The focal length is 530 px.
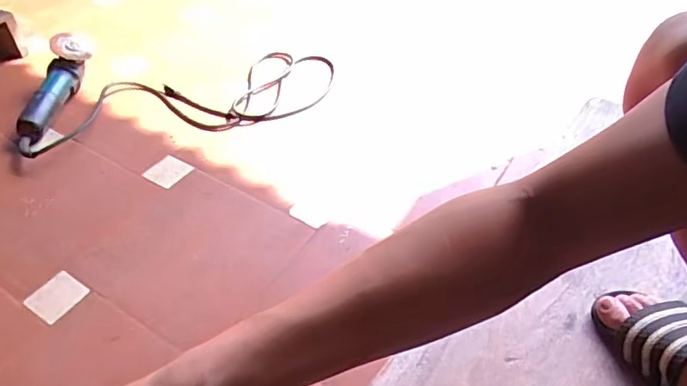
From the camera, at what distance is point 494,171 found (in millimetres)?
1065

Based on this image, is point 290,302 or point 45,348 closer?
point 290,302

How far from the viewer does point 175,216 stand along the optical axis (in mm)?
972

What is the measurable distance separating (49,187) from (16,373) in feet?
1.28

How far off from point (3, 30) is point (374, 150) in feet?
3.12

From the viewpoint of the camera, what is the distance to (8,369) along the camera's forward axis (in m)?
0.76

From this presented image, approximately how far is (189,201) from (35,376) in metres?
0.37

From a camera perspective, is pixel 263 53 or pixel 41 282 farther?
pixel 263 53

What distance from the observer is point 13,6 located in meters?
1.65

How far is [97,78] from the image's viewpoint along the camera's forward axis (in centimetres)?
121.2

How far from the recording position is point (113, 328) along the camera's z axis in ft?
2.64

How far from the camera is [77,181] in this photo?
40.97 inches

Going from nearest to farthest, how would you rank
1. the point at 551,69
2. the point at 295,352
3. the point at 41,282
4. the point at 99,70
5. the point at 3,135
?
the point at 295,352 < the point at 41,282 < the point at 551,69 < the point at 3,135 < the point at 99,70

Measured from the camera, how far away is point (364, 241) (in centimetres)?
93.6

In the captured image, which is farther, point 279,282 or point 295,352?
point 279,282

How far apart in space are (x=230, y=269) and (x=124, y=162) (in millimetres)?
378

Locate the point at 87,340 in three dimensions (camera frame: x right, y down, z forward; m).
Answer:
(-0.374, 0.216, 0.789)

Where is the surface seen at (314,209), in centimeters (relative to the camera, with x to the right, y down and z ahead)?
(-7.6, 4.3, 138.5)

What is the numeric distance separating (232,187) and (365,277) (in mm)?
746

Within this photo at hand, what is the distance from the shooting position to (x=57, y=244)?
36.74 inches

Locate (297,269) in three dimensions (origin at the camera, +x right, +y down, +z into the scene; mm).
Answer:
(-76, 127, 889)

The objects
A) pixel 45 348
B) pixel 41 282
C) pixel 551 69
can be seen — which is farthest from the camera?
pixel 551 69

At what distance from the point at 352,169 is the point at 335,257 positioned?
500mm
